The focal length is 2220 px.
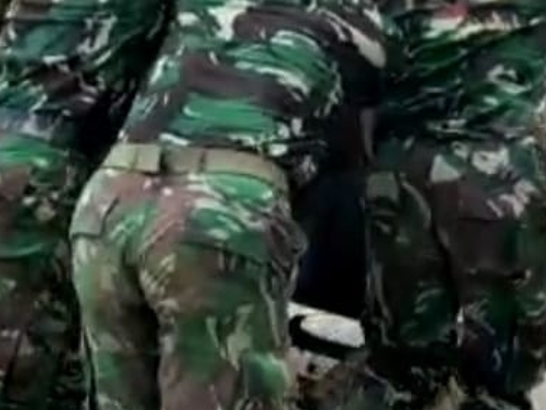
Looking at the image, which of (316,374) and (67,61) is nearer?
(67,61)

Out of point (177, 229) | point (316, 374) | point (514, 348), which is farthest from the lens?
point (316, 374)

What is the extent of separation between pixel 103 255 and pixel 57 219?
11.1 inches

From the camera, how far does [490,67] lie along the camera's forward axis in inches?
198

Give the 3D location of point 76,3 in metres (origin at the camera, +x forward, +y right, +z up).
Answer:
(4.67, -0.41, 0.42)

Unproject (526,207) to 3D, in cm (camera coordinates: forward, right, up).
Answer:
(498, 57, -1)

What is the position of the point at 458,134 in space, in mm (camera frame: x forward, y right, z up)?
(5001, 417, 160)

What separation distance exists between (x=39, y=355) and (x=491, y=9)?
1285mm

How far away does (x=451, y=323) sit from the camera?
5074mm

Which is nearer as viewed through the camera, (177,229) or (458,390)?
(177,229)

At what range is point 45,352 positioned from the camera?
470cm

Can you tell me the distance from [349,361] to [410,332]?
380 millimetres

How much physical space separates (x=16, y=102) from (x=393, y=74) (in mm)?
822

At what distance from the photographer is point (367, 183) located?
510 centimetres

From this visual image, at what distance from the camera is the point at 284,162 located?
14.6 feet

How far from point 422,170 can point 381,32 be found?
0.44 meters

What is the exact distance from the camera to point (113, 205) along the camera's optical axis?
14.4ft

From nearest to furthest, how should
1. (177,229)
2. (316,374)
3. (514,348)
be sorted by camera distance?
(177,229)
(514,348)
(316,374)

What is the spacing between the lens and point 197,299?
14.1ft

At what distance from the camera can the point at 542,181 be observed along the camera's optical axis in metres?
5.06

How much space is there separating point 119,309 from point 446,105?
1012mm

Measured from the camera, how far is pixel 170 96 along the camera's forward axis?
447cm
